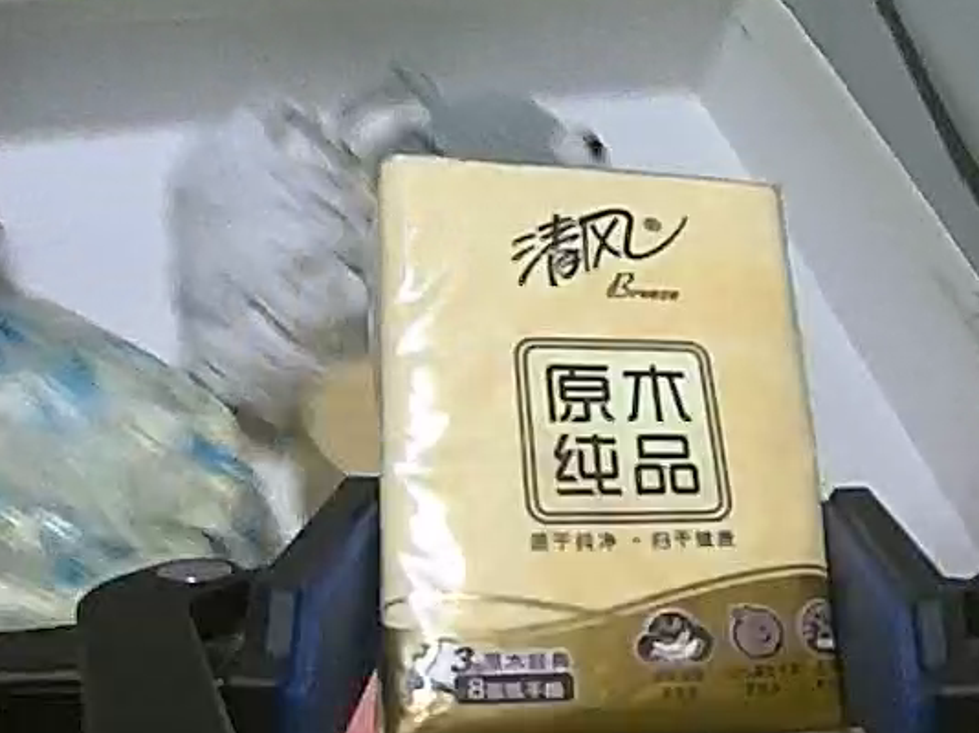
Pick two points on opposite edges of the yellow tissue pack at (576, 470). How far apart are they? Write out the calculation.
Physical span ≈ 4.6 cm
Edge pixels: (383, 473), (815, 468)
Span in the image = √((815 - 383)² + (473 - 468)²) = 432 px
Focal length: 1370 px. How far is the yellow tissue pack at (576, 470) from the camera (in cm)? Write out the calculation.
Depth = focal length · physical span / span in the image = 1370 · 4.6 / 432 = 14.6 cm
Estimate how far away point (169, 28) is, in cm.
34.3
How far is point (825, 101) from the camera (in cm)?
40.2
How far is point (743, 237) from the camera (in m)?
0.159
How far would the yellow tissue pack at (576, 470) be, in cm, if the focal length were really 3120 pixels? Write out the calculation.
Depth = focal length · physical span / span in the image = 3120 · 4.6 / 432 = 33.2 cm
